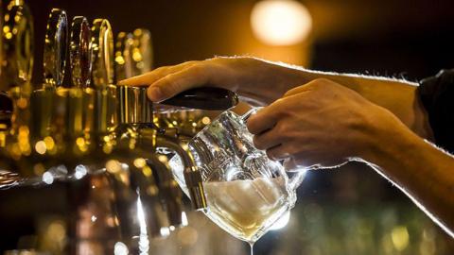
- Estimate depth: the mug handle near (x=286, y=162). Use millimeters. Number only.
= 1410
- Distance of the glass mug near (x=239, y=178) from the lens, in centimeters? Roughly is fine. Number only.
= 130
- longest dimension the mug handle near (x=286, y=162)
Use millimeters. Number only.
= 100
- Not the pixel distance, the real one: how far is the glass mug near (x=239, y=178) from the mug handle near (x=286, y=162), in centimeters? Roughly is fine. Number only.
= 13
